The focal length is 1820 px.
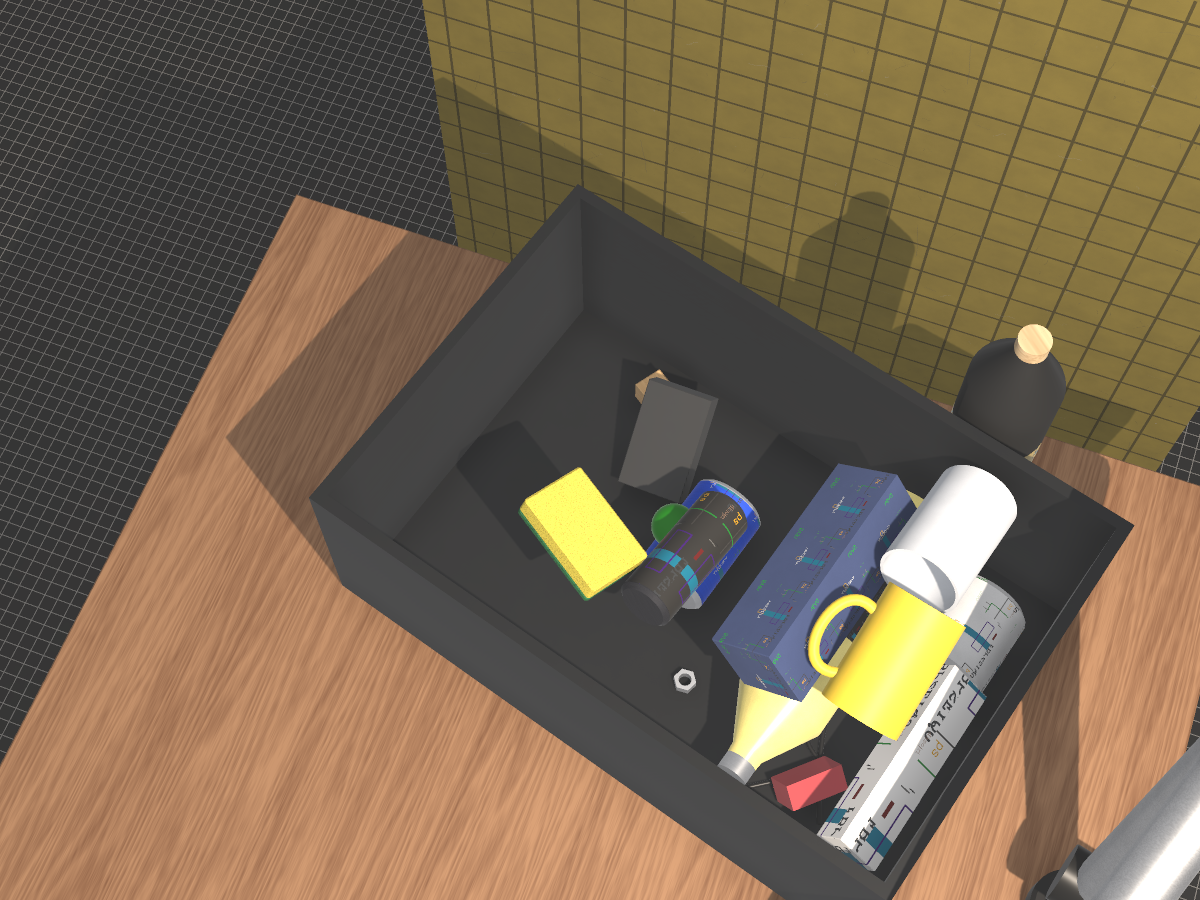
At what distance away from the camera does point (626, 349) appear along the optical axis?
6.230 feet

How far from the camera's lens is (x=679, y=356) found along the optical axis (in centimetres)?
186.1

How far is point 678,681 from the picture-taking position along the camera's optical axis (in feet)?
5.70

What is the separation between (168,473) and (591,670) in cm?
47.9

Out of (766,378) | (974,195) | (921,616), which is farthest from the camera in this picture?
(974,195)

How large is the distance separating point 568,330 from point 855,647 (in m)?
0.53

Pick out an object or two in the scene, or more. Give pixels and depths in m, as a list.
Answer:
- box (902, 771): 1.584 m
- mug (950, 536): 1.570 m

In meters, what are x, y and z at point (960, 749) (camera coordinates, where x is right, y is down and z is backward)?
(0.341, 0.283, -1.719)

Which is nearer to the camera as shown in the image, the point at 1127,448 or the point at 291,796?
the point at 291,796

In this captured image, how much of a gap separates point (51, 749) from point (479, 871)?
42.6 centimetres

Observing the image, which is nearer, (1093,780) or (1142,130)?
(1093,780)

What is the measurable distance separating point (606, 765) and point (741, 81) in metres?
0.86

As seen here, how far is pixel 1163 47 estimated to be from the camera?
1826 millimetres

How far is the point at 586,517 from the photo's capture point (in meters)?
1.63

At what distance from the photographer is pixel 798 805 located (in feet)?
5.44

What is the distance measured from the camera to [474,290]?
1.93 metres

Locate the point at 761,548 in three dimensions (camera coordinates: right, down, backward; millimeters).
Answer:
(160, 98, -1805)

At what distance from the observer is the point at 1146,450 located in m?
2.54
